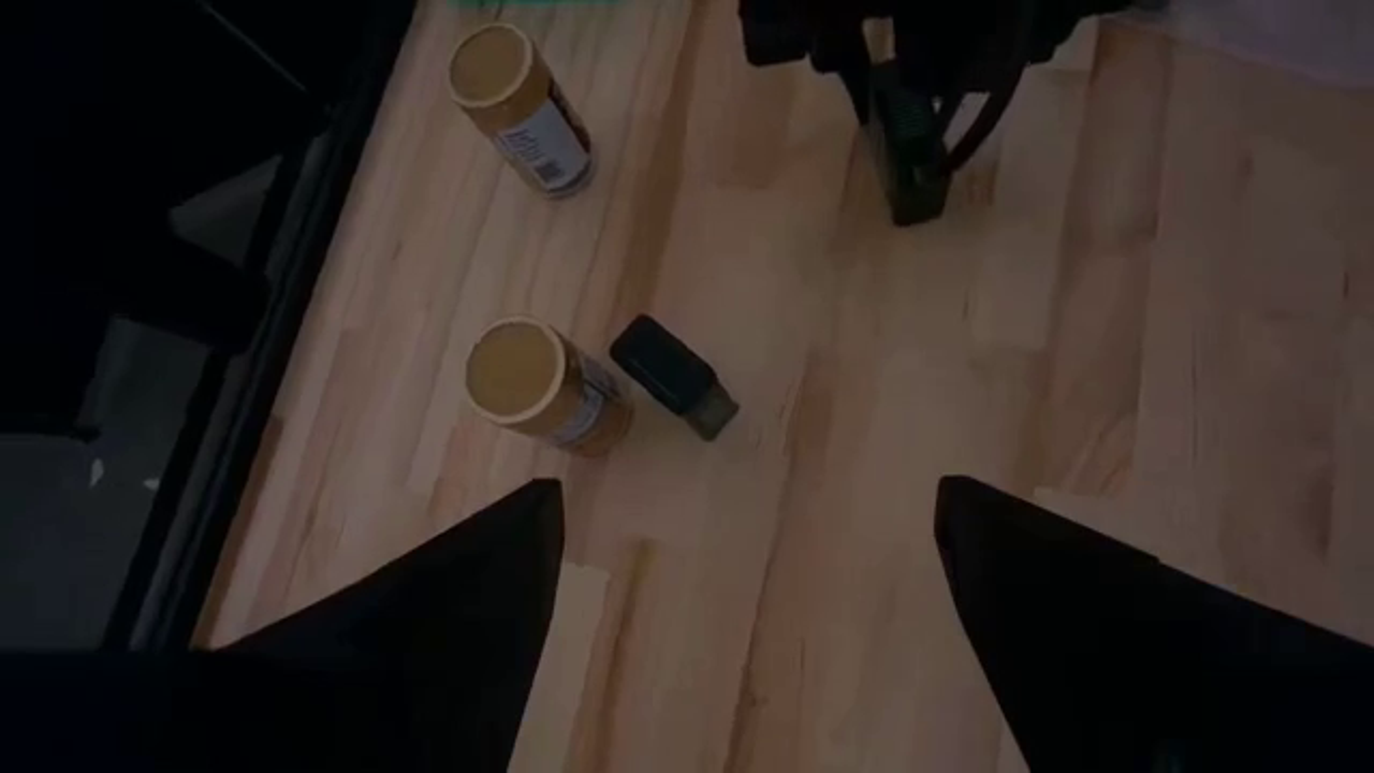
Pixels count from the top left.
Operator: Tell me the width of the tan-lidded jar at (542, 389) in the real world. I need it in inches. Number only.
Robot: 2.1
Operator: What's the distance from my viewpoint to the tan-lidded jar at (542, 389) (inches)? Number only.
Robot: 13.9
